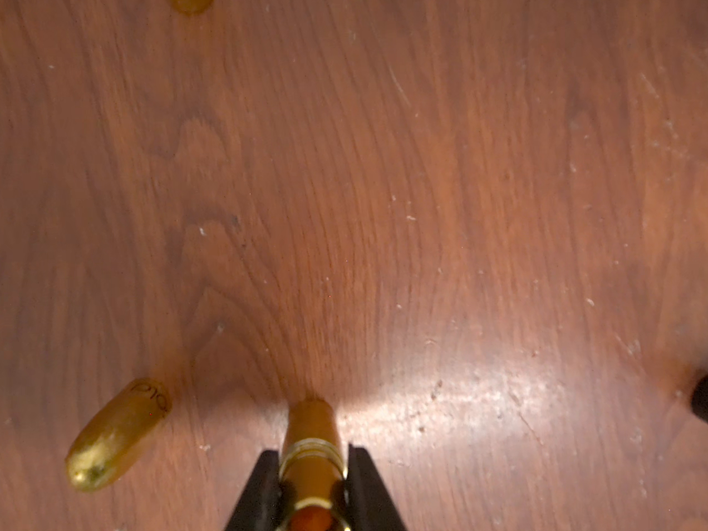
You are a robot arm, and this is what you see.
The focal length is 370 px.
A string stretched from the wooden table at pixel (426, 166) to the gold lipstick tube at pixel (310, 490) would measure 101 mm.
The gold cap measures 17 mm across.
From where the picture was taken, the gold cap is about 109 mm away.
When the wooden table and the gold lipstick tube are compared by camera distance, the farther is the wooden table.
